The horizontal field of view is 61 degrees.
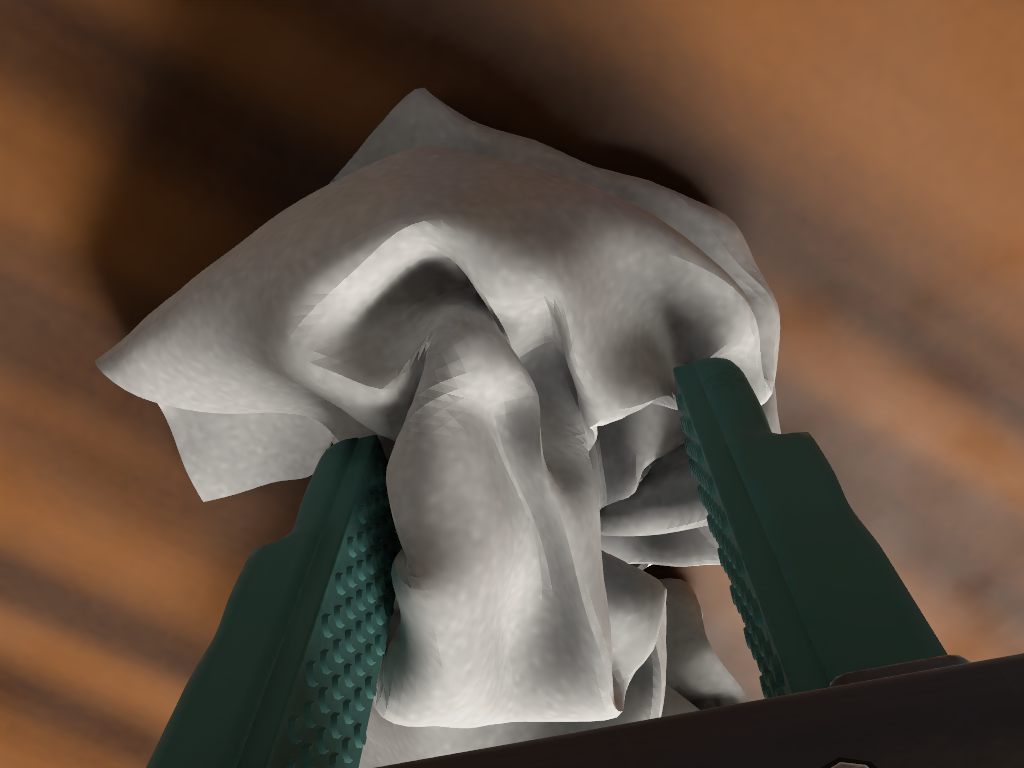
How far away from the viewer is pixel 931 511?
0.624ft

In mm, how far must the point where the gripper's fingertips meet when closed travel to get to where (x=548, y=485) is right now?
22

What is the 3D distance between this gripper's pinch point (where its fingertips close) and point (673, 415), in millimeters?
32

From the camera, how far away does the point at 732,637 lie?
0.675 feet

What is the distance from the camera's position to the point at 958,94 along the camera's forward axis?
0.503 feet

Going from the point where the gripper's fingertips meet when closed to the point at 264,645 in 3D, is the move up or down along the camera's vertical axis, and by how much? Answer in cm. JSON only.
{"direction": "down", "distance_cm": 2.0}

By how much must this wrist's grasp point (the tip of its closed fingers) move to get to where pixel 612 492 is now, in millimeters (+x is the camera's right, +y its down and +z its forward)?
(15, 10, 18)

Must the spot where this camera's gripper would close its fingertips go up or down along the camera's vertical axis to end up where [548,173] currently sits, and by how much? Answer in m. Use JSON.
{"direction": "up", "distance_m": 0.045}

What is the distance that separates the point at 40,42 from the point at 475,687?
132 millimetres

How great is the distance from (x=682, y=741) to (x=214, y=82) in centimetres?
13.8

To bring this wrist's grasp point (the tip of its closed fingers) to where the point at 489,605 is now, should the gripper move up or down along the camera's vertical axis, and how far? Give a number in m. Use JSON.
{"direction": "down", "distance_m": 0.021}

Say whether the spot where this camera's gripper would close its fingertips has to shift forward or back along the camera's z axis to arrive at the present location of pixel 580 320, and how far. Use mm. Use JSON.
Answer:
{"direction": "back", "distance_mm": 21}

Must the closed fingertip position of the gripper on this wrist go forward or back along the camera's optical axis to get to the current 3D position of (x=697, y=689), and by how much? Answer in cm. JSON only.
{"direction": "forward", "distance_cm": 3.2}

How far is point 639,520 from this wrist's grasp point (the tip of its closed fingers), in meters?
0.031

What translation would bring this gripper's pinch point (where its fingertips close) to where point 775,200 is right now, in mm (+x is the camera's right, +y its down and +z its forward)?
(45, -45, 10)

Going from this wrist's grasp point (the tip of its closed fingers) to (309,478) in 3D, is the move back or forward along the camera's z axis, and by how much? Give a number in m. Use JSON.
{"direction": "forward", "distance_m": 0.037}

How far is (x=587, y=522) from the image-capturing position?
0.138 meters

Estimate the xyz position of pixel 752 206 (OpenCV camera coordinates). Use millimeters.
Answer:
(45, -33, 162)

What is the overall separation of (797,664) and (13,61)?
15.8cm

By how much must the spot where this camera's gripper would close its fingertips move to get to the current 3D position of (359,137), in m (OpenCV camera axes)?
(-0.032, -0.056, 0.006)
